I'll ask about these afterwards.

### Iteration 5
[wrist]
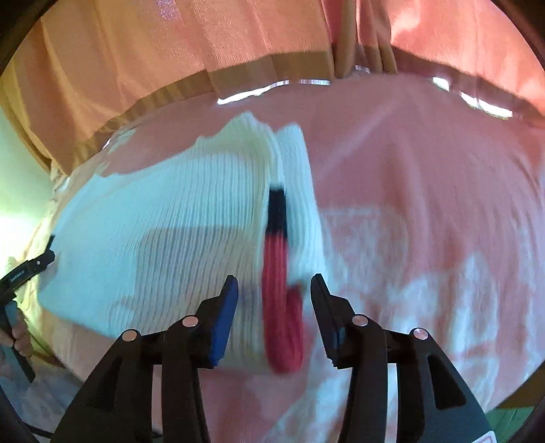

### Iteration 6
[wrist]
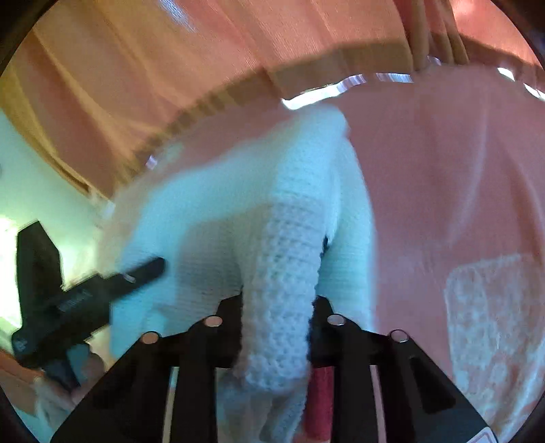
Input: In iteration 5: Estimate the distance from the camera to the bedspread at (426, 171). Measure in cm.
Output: approx. 19.7cm
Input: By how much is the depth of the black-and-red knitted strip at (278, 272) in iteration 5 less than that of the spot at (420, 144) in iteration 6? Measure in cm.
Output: 3.4cm
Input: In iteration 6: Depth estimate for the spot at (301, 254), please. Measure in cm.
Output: approx. 8.9cm
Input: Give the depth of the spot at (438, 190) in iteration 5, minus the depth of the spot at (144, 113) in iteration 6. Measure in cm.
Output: -19.6cm
